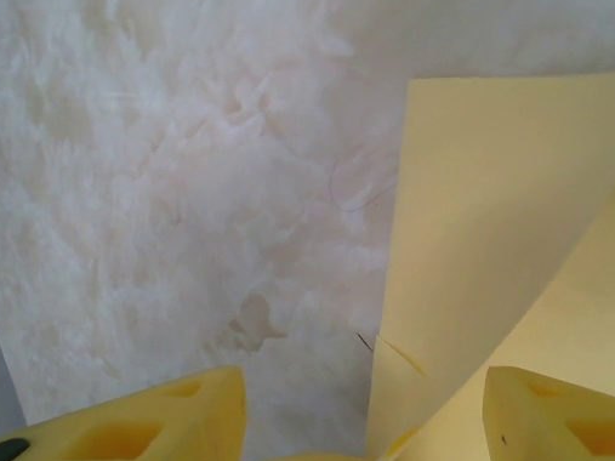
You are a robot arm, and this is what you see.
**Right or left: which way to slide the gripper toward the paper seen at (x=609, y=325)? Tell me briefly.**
Looks like right.

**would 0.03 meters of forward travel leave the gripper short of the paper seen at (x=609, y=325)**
yep

